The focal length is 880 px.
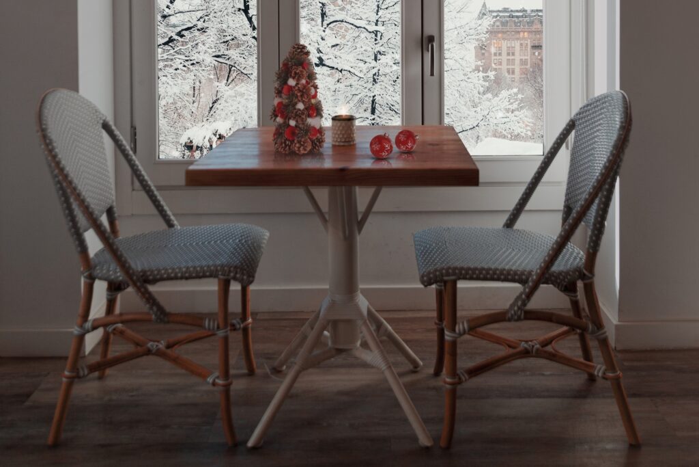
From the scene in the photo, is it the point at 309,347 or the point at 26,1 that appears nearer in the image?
the point at 309,347

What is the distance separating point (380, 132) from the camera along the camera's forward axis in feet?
9.37

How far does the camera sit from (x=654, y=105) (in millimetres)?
3025

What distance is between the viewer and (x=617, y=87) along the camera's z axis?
3.05 meters

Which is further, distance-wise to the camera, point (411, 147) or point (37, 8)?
point (37, 8)

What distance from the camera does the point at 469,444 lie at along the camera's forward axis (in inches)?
92.7

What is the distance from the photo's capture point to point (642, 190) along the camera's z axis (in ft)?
10.0

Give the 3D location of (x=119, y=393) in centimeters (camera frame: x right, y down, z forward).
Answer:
(-71, 49, 272)

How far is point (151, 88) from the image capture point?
136 inches

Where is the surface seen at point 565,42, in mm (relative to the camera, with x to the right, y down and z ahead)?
(846, -748, 3445)

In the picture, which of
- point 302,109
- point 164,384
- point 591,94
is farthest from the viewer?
point 591,94

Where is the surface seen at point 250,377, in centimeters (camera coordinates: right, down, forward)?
(-32, 46, 285)

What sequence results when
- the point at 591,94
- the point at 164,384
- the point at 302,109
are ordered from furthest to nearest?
the point at 591,94
the point at 164,384
the point at 302,109

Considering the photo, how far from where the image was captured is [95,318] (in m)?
2.38

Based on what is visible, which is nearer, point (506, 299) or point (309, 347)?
point (309, 347)

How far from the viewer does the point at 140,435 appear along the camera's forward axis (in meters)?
2.42

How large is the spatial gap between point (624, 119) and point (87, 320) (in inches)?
59.6

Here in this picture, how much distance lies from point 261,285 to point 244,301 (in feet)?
2.70

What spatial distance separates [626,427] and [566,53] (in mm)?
1650

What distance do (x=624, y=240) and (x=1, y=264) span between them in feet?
7.13

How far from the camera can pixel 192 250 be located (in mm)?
2465

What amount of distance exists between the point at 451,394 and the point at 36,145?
167cm

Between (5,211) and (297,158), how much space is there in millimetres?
1292
